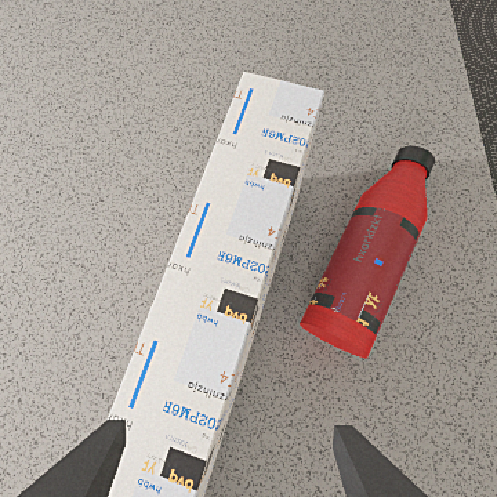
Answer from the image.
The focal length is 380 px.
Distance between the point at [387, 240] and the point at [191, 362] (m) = 0.17
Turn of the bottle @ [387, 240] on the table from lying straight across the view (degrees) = 62
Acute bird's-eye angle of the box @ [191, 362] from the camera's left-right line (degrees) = 72
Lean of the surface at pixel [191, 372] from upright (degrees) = 90
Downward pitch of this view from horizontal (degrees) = 73
